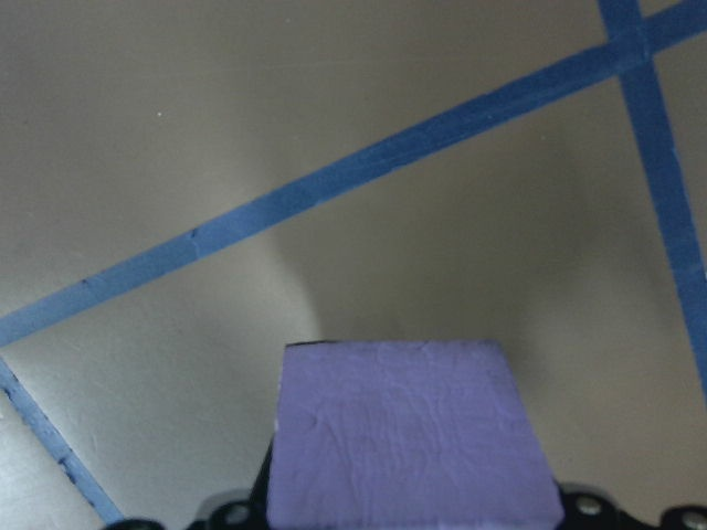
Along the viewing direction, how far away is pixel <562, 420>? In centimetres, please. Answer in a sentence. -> The distance from the camera to pixel <562, 420> is 18.7 centimetres.
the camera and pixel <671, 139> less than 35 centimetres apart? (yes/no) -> Yes.
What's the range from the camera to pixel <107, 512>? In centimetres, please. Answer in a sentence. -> Seen from the camera, pixel <107, 512> lies at a depth of 21.7 centimetres.
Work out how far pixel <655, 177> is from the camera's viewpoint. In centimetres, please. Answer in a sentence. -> Pixel <655, 177> appears at a camera distance of 15.4 centimetres.
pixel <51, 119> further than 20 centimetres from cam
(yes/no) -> No.
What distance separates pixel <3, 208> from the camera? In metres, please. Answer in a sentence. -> The distance between the lens and pixel <3, 208> is 0.170 metres.
